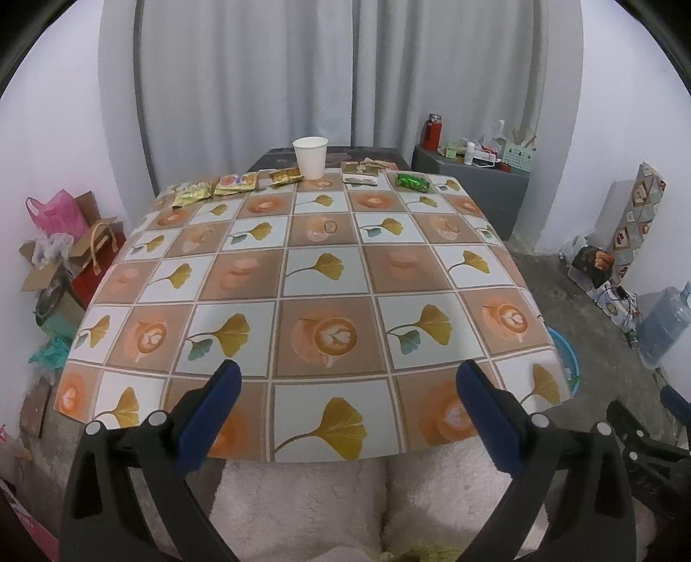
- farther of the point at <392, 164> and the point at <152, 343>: point at <392, 164>
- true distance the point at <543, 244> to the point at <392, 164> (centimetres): 106.5
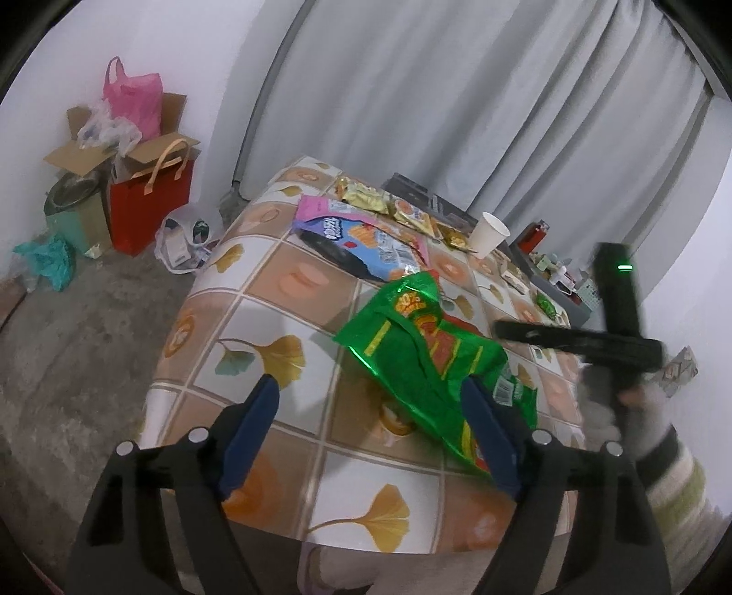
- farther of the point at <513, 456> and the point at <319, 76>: point at <319, 76>
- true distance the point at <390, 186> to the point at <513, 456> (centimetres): 90.9
